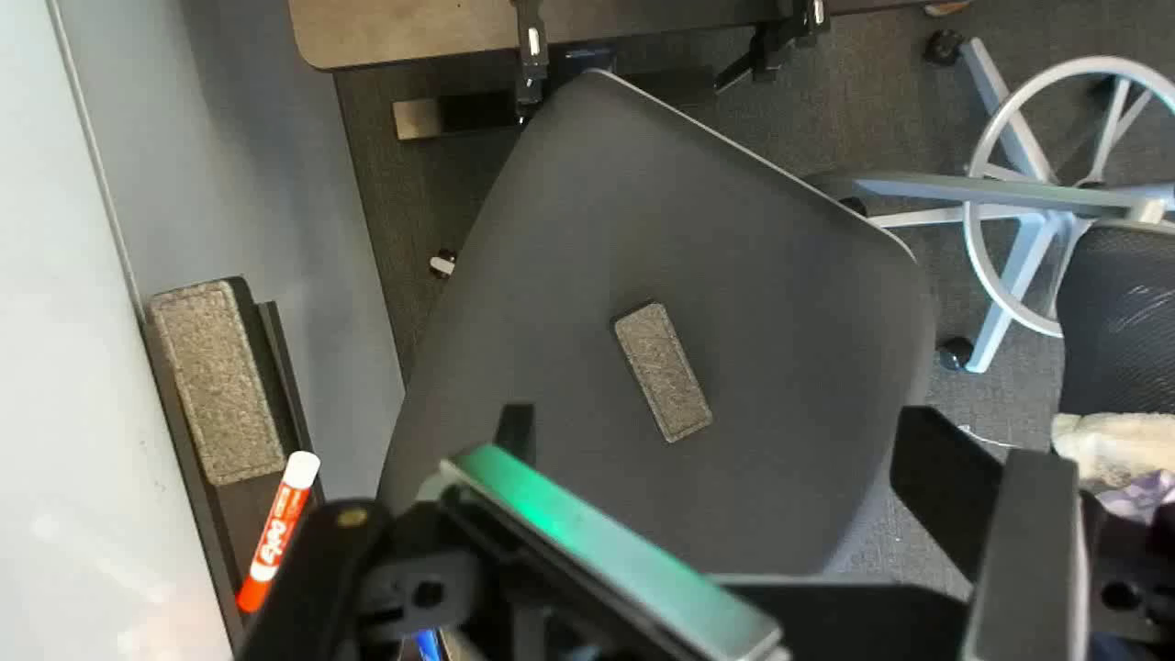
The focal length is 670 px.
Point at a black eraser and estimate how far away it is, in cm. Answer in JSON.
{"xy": [663, 372], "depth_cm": 63.3}
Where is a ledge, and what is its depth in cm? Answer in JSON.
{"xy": [240, 509], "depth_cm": 45.3}
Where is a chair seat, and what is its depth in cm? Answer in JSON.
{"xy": [733, 229], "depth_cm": 61.4}
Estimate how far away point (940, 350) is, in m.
1.394
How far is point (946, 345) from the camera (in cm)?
139.3
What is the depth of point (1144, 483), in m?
0.402
